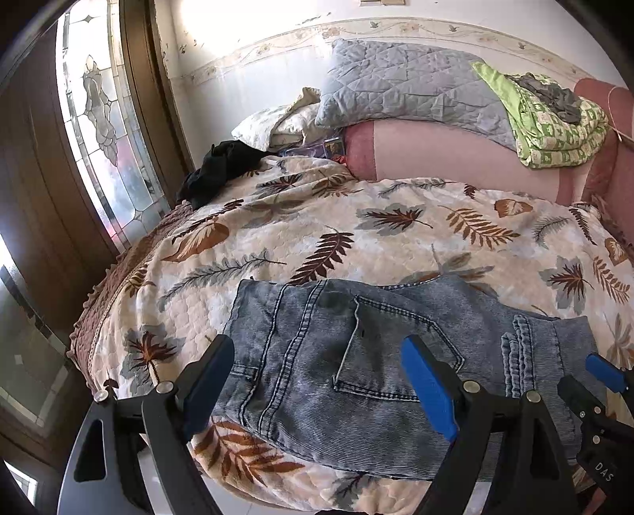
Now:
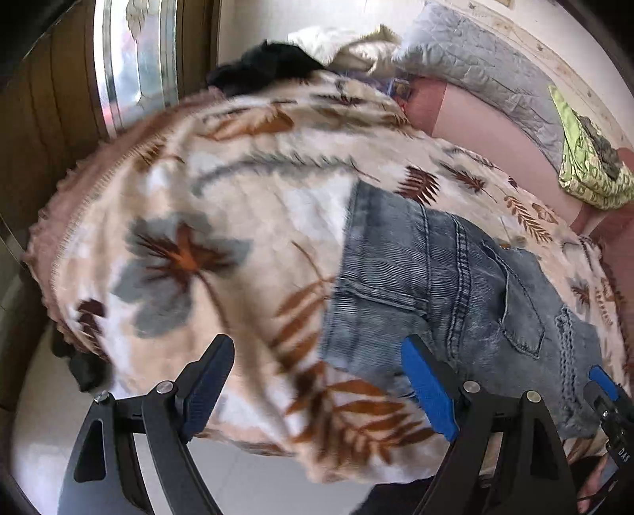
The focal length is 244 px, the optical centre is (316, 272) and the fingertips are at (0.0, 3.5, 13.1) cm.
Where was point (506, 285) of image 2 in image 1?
[349, 341]
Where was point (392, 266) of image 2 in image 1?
[240, 346]
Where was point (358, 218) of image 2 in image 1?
[233, 313]
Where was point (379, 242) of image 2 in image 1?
[238, 329]
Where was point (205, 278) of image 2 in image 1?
[154, 364]
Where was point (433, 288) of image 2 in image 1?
[266, 357]
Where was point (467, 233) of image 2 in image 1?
[318, 300]
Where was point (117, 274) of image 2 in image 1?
[121, 364]
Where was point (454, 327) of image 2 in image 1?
[278, 385]
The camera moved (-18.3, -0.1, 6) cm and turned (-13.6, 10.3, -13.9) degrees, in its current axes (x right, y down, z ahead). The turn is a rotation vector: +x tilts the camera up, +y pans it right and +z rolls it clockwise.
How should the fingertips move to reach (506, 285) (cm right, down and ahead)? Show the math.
Same point in image 1: (349, 341)
Lens distortion: too large to triangulate
Depth by eye ≈ 16.3 cm
Right of the camera ≈ 16.4 cm
Down from the camera ≈ 1.1 cm
From the fingertips = (right, down, depth) - fingertips = (16.4, 1.1, 16.3) - (0.0, 3.5, 13.1) = (16.4, -2.4, 3.2) cm
If I closed now, would that point be between the fingertips? no
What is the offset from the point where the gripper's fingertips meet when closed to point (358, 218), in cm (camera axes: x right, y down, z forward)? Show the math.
Same point in image 1: (233, 313)
Lens distortion: small
Without the rotation = (233, 313) rotated by (13.6, -10.3, 13.9) degrees = (180, 228)
Disparity in x = 180 - 358 = -178 px
Pixels from centre = 180 - 316 = -136 px
Depth = (focal length * move right - pixels from centre * move ahead) / disparity = (244 * (-18.3) - (-136) * 6) / (-178) = (-4465.2 - (-816)) / (-178) = -3649.2 / (-178) = 20.5 cm
Right of the camera ≈ 3.6 cm
Down from the camera ≈ -4.7 cm
From the fingertips = (right, down, depth) - fingertips = (3.6, -4.7, 20.5) - (0.0, 3.5, 13.1) = (3.6, -8.2, 7.4) cm
If I closed now, would that point be between the fingertips? no
